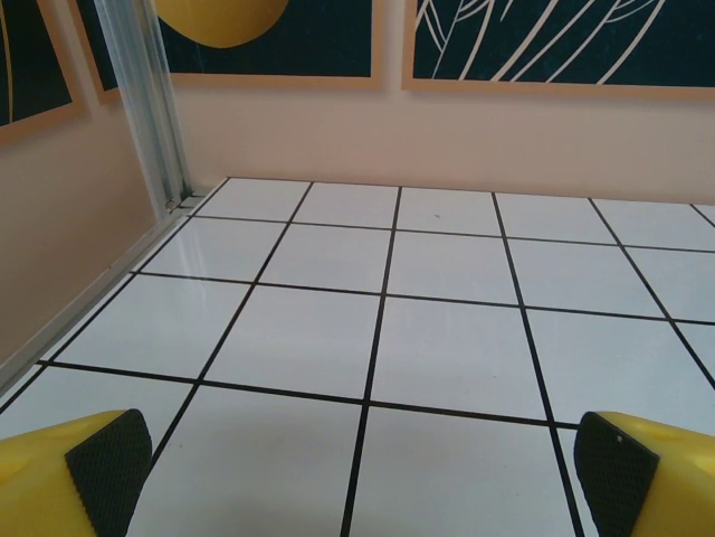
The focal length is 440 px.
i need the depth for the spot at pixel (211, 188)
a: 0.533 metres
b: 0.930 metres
a
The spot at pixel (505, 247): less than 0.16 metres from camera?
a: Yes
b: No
b
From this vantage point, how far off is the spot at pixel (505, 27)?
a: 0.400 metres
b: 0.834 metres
a
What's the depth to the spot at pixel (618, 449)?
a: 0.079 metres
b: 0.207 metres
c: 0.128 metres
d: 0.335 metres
a
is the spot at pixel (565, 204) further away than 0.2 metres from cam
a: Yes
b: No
a
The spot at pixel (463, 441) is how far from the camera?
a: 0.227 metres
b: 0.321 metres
a
